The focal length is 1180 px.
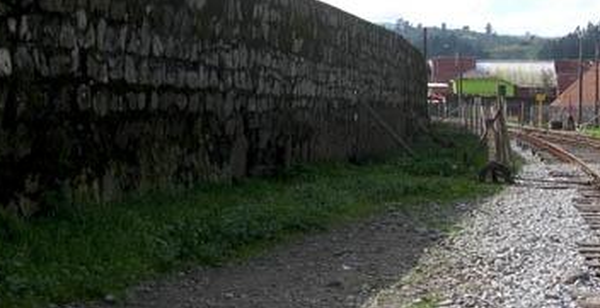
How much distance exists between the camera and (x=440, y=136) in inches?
1534

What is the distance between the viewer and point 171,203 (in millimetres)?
11850

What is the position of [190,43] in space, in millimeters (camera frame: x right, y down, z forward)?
(-1246, -1256, 13267)

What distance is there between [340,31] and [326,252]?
37.8 feet

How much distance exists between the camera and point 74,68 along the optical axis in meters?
10.3

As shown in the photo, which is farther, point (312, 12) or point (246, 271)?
point (312, 12)

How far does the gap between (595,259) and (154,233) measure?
424 centimetres

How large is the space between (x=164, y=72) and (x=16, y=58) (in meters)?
3.24

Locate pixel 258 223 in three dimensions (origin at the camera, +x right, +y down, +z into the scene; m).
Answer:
(-0.42, 0.70, 11.77)

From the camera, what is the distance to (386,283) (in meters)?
9.71

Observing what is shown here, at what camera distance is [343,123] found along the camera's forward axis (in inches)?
864

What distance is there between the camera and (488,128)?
23603 millimetres

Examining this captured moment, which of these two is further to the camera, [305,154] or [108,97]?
[305,154]

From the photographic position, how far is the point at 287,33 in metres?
17.9

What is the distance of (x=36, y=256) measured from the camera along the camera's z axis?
840 cm

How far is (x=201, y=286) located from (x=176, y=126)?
158 inches

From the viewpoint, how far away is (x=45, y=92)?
9714mm

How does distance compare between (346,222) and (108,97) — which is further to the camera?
(346,222)

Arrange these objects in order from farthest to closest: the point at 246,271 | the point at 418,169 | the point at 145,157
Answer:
the point at 418,169 > the point at 145,157 > the point at 246,271

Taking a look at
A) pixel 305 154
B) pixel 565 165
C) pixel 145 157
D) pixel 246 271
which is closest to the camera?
pixel 246 271

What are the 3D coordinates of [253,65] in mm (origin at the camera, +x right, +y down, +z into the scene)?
(-630, -1191, 15765)

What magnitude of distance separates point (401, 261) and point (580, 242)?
265 centimetres

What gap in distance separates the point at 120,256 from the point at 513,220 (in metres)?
7.26
